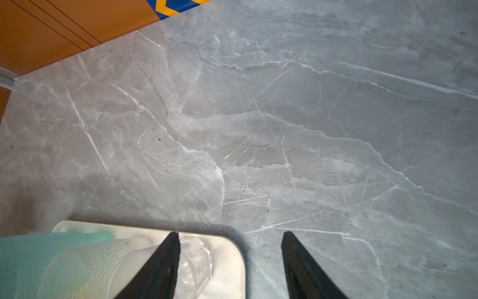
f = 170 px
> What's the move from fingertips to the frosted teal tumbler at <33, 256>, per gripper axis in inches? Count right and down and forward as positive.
[-9, 4, 2]
